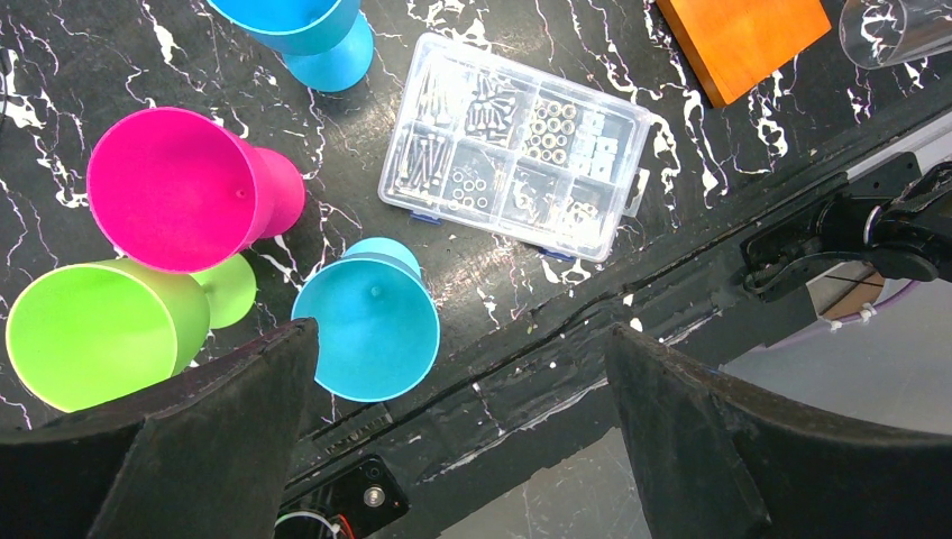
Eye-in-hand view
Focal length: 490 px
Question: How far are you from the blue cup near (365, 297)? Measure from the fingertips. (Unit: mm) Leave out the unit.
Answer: 205

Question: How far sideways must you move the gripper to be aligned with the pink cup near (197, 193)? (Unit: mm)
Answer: 180 left

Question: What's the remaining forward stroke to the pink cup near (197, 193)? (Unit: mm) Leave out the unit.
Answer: 167

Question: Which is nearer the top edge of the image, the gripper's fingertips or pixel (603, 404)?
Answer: the gripper's fingertips

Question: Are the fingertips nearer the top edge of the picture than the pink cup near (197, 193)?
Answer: no

